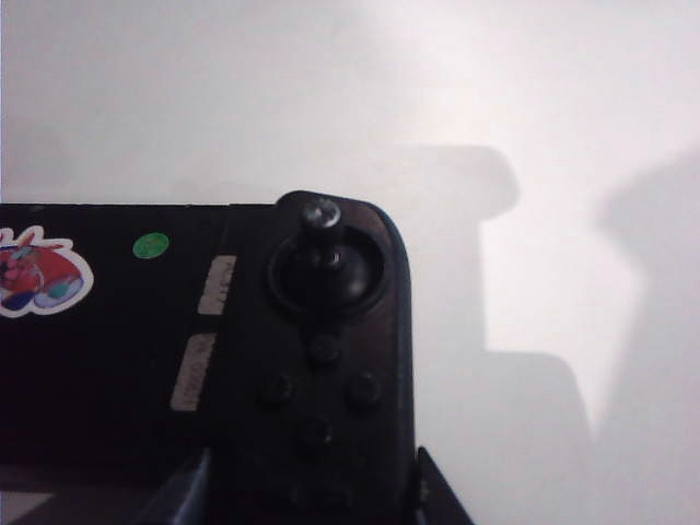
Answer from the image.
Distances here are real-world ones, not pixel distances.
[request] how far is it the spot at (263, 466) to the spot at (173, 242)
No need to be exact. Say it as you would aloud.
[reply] Seventy-six millimetres
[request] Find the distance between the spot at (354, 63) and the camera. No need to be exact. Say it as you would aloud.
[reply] Two hundred thirty-two millimetres
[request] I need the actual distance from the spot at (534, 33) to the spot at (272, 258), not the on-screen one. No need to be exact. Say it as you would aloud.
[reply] One hundred ninety millimetres
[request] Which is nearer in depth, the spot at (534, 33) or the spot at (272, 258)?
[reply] The spot at (272, 258)
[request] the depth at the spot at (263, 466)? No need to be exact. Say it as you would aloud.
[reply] Ninety-three millimetres
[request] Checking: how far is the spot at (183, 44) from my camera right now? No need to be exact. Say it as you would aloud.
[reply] Two hundred forty-seven millimetres
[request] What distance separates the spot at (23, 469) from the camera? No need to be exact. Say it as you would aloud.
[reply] One hundred nine millimetres
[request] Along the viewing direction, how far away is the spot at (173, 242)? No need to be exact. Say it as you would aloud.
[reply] One hundred forty-four millimetres
